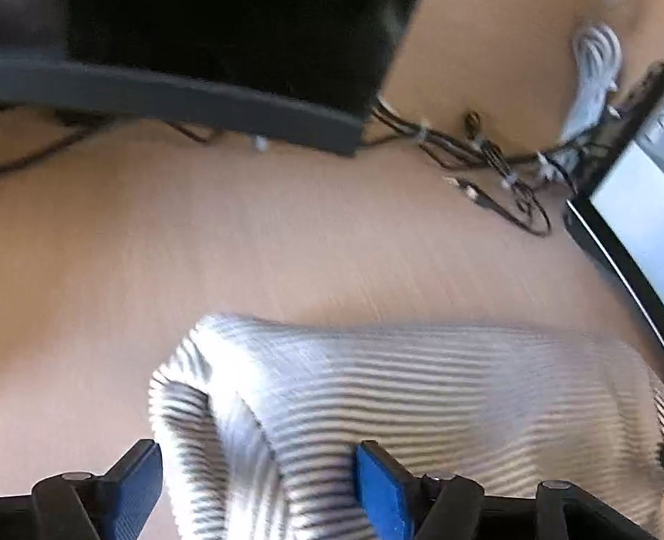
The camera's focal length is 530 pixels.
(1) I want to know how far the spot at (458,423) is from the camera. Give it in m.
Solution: Maybe 0.177 m.
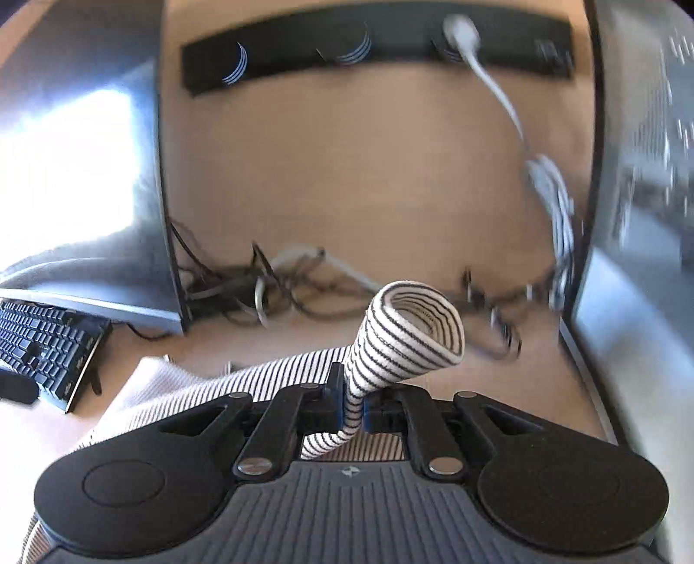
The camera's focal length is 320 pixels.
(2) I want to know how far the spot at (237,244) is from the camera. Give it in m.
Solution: Maybe 0.431 m.
